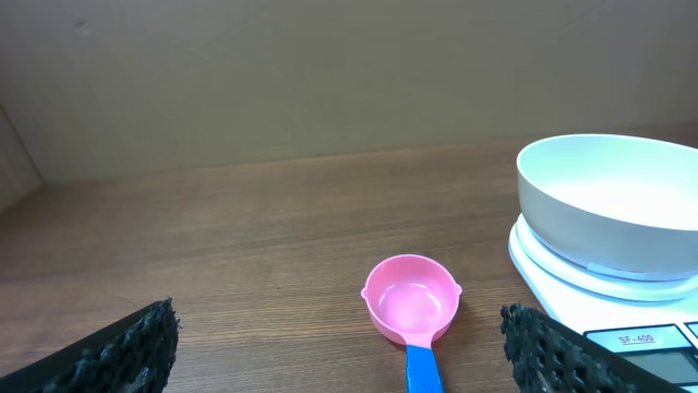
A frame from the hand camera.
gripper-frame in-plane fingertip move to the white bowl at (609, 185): 26.6 cm right / 7.4 cm down
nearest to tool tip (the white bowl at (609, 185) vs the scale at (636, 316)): The scale
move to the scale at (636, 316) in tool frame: 21.3 cm right / 12.1 cm down / 12.5 cm forward
